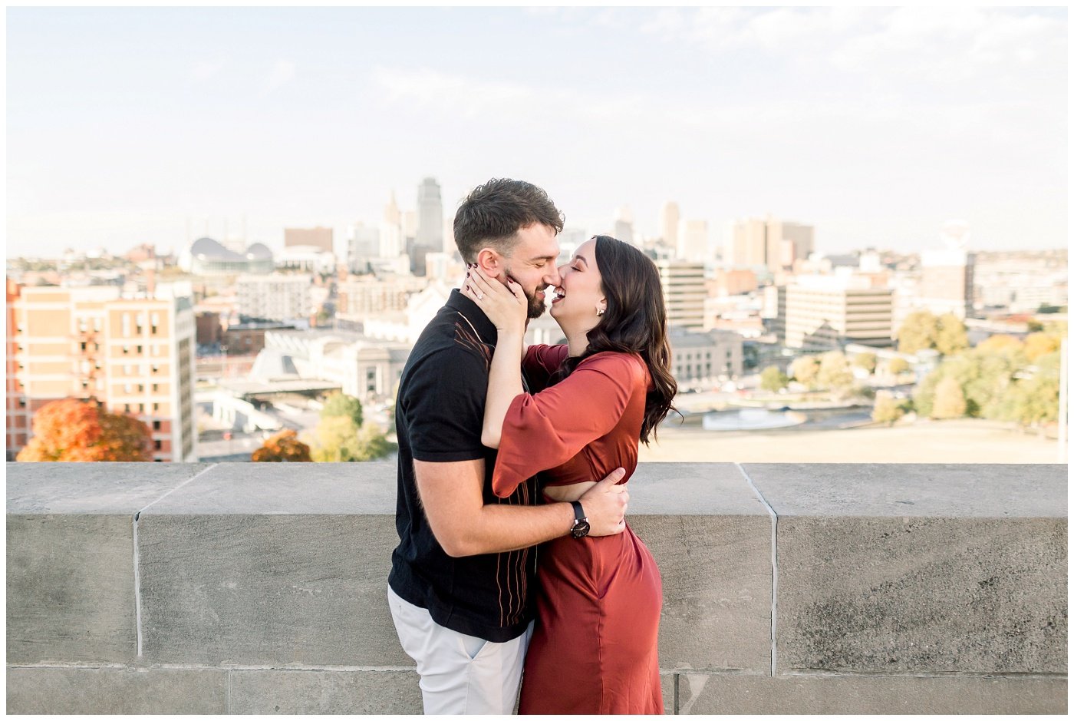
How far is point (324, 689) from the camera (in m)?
1.890
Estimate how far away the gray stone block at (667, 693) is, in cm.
186.4
